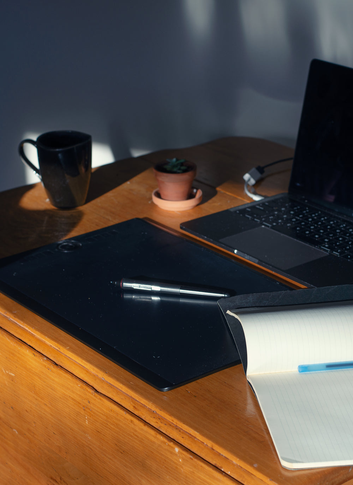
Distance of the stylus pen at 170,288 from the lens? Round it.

91 cm

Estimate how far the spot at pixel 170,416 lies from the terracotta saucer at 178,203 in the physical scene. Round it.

45 cm

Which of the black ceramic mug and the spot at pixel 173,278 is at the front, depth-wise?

The spot at pixel 173,278

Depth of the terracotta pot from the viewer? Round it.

113 cm

